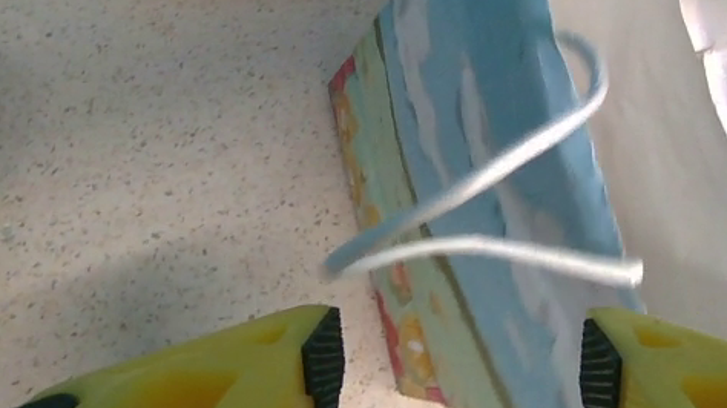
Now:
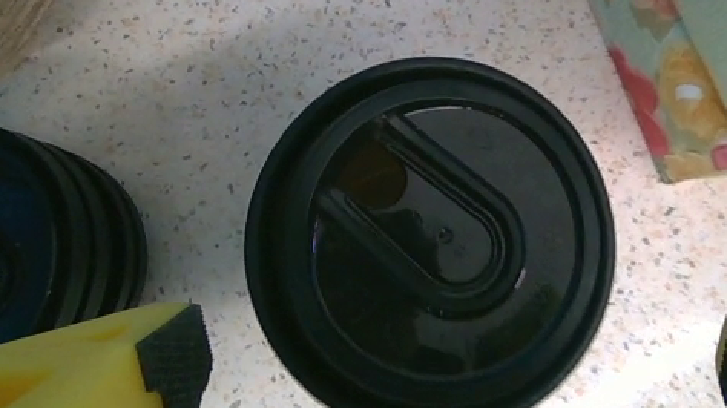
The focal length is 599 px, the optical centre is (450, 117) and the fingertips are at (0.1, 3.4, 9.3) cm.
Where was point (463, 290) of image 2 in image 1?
out of view
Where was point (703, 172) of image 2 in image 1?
[422, 397]
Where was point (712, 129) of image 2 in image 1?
[426, 374]
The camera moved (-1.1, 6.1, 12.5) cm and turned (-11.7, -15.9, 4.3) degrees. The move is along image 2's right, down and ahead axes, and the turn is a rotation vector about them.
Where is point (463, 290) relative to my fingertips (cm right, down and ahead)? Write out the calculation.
Same point in image 1: out of view, so can't triangulate
Estimated depth ≈ 13.1 cm
Right of the camera = (x − centre x) × depth / focal length = (463 − 450) × 13.1 / 599 = 0.3 cm
Down from the camera = (y − centre y) × depth / focal length = (290 − 117) × 13.1 / 599 = 3.8 cm
From the fingertips = (right, down, depth) − fingertips = (0.3, 3.8, 13.1) − (0.1, 3.4, 9.3) = (0.2, 0.4, 3.8) cm
Between the fingers? no
